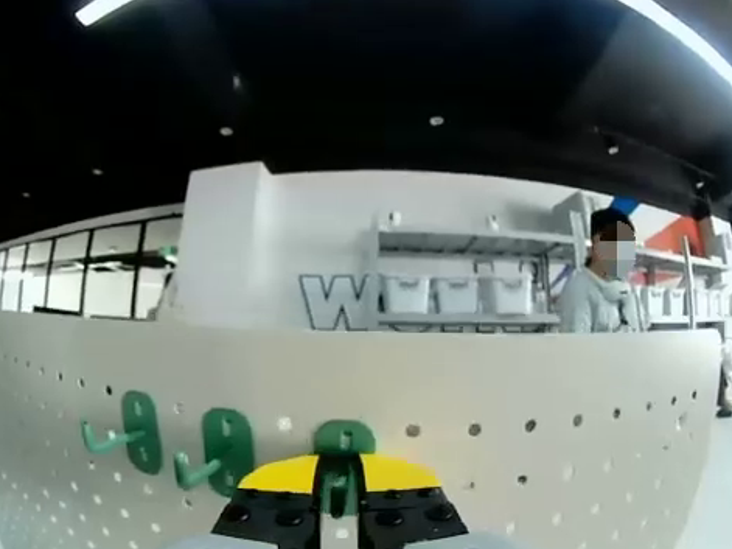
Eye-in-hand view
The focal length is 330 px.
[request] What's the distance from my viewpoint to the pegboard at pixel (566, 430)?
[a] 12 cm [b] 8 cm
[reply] a
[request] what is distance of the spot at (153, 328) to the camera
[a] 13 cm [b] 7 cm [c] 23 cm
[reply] a
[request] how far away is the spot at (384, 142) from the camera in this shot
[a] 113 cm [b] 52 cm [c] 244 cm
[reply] c
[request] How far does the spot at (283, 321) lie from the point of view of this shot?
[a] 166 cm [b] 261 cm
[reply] b
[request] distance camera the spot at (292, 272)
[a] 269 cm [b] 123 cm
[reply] a
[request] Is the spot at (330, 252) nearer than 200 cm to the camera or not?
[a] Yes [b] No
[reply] b
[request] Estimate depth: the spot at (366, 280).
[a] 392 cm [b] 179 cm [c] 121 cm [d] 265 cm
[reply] d
